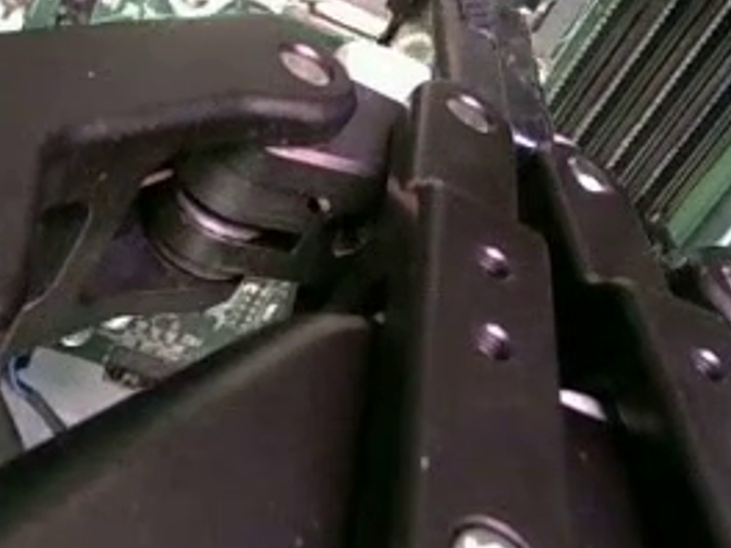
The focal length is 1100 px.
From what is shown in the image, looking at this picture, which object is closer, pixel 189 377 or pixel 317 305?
pixel 189 377

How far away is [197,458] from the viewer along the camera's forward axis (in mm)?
75

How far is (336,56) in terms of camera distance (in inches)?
4.76

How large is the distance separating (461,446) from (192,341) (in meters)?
0.19

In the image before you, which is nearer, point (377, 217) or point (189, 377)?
point (189, 377)

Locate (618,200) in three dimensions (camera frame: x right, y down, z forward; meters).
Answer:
(0.030, -0.009, 0.129)

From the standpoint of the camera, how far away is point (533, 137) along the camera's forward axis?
0.13 metres

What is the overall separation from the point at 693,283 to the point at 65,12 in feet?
0.42

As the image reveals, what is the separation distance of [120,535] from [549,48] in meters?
0.16

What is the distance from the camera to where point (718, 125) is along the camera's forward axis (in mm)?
223

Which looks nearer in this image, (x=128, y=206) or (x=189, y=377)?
(x=189, y=377)

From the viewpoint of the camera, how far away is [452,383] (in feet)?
0.27

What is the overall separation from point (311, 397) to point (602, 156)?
0.15 metres

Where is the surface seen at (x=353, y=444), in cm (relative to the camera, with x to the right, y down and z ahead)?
(-0.1, 1.2, 8.2)

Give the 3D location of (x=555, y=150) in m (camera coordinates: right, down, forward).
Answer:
(0.023, -0.015, 0.132)

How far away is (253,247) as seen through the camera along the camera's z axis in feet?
0.37

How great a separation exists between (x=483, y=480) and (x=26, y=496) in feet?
0.09

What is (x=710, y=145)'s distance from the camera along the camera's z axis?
0.23 meters

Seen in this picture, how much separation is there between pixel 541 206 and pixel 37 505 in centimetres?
7.1

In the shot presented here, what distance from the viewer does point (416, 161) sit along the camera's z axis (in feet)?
0.36

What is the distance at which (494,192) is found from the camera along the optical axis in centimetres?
11.2
